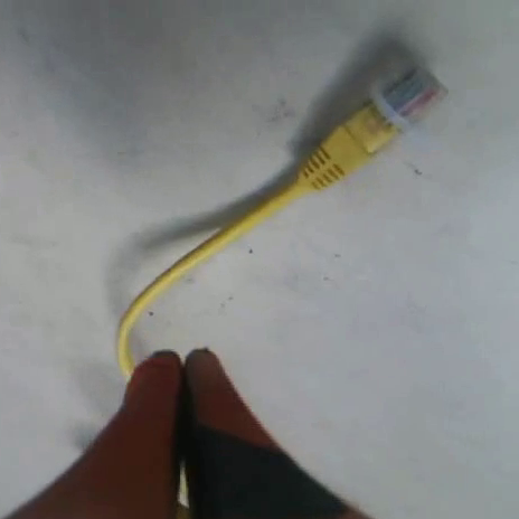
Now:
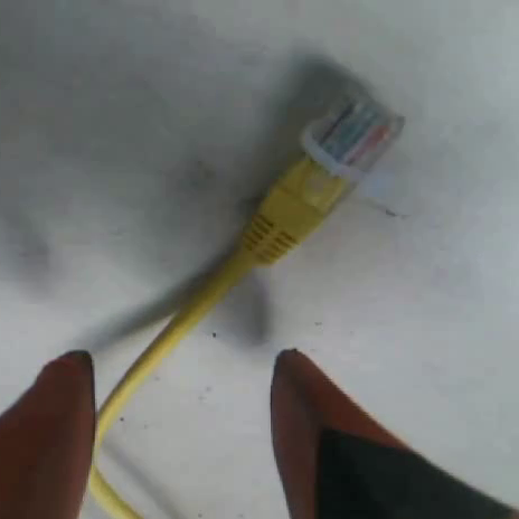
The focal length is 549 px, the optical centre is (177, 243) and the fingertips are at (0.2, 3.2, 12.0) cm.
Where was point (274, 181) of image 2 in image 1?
[338, 123]
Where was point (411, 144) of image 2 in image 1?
[447, 115]
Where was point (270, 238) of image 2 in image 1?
[324, 169]
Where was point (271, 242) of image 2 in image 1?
[324, 172]
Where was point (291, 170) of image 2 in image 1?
[355, 114]
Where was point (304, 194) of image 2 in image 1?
[361, 135]
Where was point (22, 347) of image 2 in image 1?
[89, 233]
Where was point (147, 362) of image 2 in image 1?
[183, 266]
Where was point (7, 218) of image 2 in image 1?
[117, 121]
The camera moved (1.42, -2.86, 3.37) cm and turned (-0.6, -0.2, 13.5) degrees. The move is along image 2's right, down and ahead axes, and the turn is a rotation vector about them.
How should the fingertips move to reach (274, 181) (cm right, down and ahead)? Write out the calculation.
Match in image 1: (338, 123)
Lens distortion: small
With the camera's turn undone = (338, 123) rotated by (0.6, 0.2, -13.5) degrees = (307, 82)
Shift in y = 82 - 181 = -99 px
Pixels from centre = 82 - 243 = -161 px
Depth = (focal length * move down - pixels from centre * move ahead) / shift = (549 * (-2.86) - (-161) * 3.37) / (-99) = (-1570.14 - (-542.57)) / (-99) = -1027.57 / (-99) = 10.4 cm
Right of the camera = (x - centre x) * depth / focal length = (274 - 177) * 10.4 / 549 = 1.8 cm
Down from the camera = (y - centre y) * depth / focal length = (181 - 243) * 10.4 / 549 = -1.2 cm
Offset = (right, down, depth) - fingertips = (1.8, -1.2, 10.4) - (0.2, 3.2, 12.0) = (1.6, -4.4, -1.6) cm
Between the fingers? no
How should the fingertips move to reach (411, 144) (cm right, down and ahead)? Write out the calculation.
Match in image 1: (447, 115)
Lens distortion: small
With the camera's turn undone = (447, 115) rotated by (0.6, 0.2, -13.5) degrees = (412, 49)
Shift in y = 49 - 144 = -95 px
Pixels from centre = 49 - 243 = -194 px
Depth = (focal length * move down - pixels from centre * move ahead) / shift = (549 * (-2.86) - (-194) * 3.37) / (-95) = (-1570.14 - (-653.78)) / (-95) = -916.36 / (-95) = 9.6 cm
Right of the camera = (x - centre x) * depth / focal length = (411 - 177) * 9.6 / 549 = 4.1 cm
Down from the camera = (y - centre y) * depth / focal length = (144 - 243) * 9.6 / 549 = -1.7 cm
Offset = (right, down, depth) - fingertips = (4.1, -1.7, 9.6) - (0.2, 3.2, 12.0) = (3.9, -4.9, -2.4) cm
Between the fingers? no
